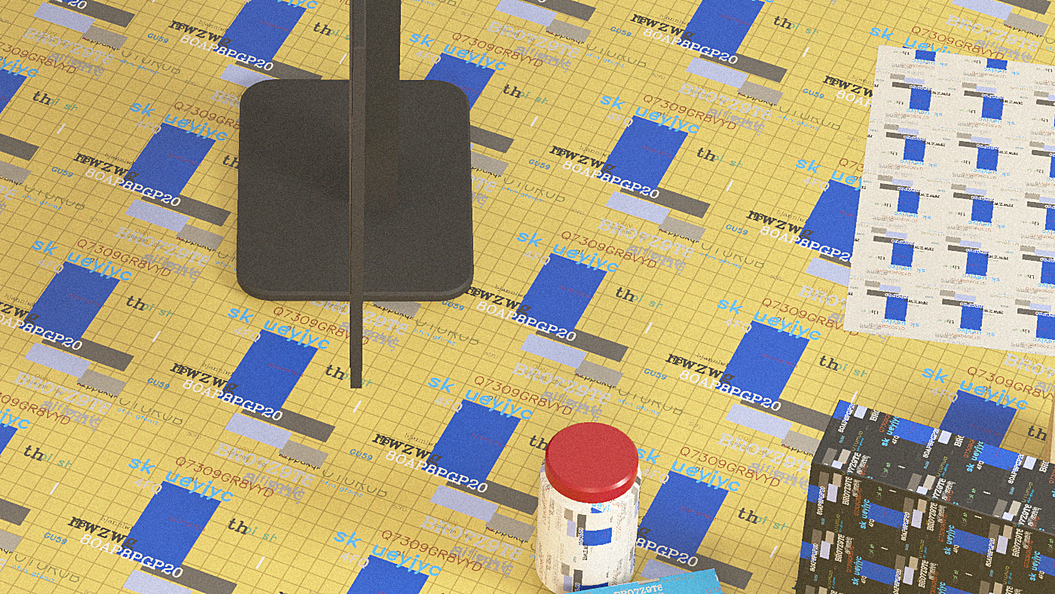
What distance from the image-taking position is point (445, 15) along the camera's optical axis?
11.417ft

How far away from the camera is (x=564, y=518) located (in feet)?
9.939

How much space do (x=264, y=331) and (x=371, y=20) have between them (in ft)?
0.784

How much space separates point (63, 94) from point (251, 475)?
1.311ft

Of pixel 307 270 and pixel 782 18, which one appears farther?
pixel 782 18

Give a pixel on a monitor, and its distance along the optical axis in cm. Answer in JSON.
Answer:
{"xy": [315, 183], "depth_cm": 334.0}

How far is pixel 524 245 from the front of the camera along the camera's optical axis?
3.318m

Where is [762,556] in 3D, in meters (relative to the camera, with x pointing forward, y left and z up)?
(3.126, -0.160, -0.177)

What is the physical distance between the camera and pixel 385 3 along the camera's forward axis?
3.174 m

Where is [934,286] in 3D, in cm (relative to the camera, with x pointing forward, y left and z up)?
(330.3, -29.2, 0.7)

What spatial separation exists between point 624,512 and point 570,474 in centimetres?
4.7

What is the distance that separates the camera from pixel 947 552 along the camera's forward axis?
117.29 inches

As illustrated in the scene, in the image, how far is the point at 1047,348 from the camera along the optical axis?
3.266 meters

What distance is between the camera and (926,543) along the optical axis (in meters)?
2.980

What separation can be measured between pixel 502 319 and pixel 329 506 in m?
0.214

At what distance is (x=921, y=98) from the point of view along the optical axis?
11.272 ft

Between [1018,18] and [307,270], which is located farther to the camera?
[1018,18]

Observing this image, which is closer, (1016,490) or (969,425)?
(1016,490)
